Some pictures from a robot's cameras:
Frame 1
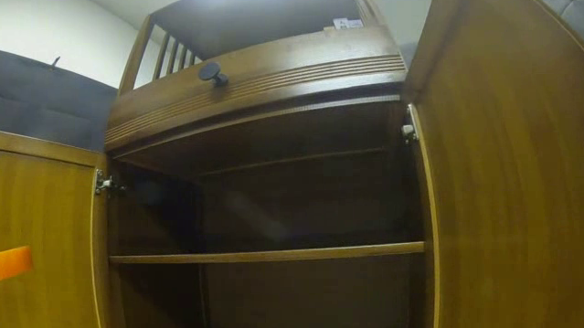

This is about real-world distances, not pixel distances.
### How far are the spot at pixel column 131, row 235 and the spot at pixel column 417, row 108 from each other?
55.3 cm

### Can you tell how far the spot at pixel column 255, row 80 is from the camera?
42.9 cm

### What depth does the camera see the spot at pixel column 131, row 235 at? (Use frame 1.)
51.0 cm

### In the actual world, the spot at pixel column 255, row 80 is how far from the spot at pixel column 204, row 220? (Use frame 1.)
48.4 cm

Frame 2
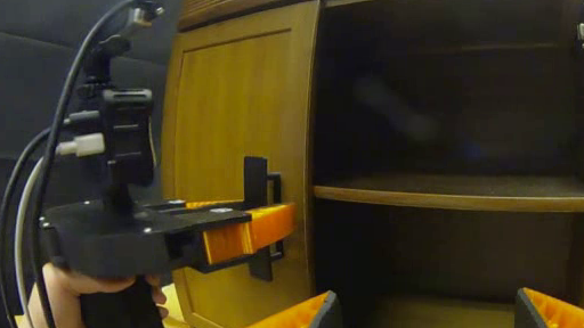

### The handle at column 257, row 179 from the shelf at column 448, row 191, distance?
17.8 cm

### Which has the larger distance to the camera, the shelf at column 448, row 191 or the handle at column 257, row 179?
the handle

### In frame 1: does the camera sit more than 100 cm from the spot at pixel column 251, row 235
no

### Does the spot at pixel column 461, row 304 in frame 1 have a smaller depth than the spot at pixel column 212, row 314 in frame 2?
yes

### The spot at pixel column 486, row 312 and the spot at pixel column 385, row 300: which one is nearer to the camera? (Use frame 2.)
the spot at pixel column 486, row 312

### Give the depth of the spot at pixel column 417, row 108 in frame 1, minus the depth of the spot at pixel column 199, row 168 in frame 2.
-15.1 cm

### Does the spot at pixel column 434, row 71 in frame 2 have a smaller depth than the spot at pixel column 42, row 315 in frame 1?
no

